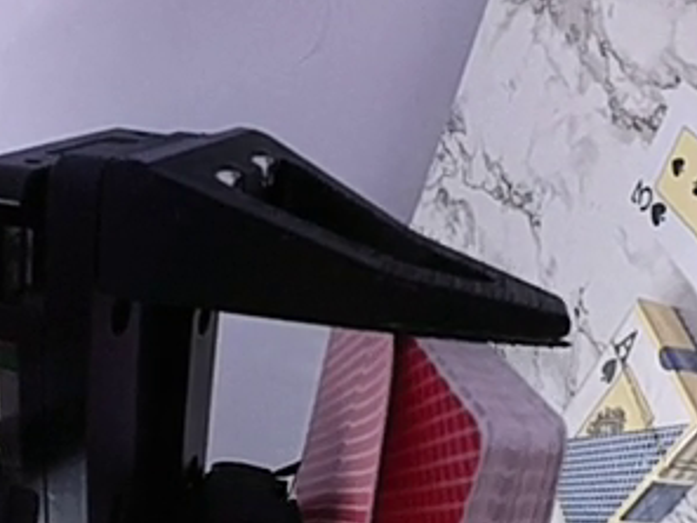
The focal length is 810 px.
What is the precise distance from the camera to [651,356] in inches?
11.32

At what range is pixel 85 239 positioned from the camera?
0.12 metres

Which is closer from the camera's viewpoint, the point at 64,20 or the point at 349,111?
the point at 64,20

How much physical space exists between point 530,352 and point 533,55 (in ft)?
0.59

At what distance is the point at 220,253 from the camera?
120 millimetres

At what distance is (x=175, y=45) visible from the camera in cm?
57.6

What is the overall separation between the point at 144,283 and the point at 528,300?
2.47 inches

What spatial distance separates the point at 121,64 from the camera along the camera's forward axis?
1.888 ft

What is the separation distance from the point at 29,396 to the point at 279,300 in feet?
0.15

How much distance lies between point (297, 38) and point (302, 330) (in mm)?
270

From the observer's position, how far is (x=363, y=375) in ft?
0.49

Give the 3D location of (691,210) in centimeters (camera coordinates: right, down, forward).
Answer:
(13.8, -2.2, 30.9)

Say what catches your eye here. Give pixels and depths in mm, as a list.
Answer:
- top card (370, 507): 131 mm

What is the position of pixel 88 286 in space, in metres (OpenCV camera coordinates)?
(-0.040, 0.004, 0.120)

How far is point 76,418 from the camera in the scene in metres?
0.13

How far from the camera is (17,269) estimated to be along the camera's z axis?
12.4 centimetres

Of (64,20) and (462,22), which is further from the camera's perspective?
(462,22)

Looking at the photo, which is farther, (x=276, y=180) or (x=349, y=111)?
(x=349, y=111)
